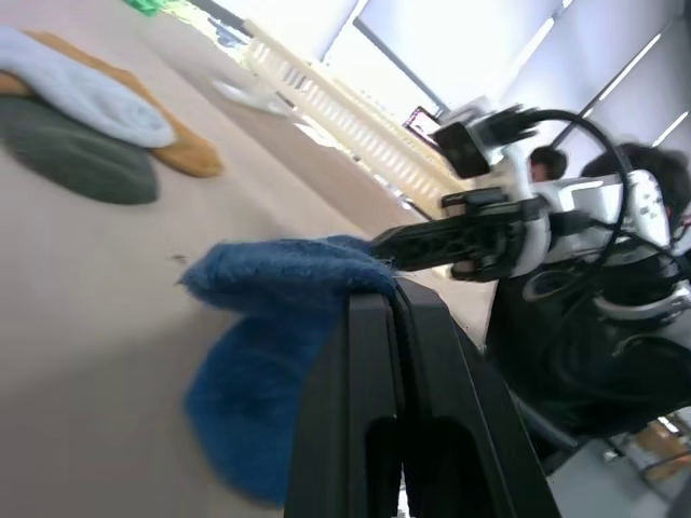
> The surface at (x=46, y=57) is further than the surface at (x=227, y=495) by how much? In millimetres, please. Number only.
127
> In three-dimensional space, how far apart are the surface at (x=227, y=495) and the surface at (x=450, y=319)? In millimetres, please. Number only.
96
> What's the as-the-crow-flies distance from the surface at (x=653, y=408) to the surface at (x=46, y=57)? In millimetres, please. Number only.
1026
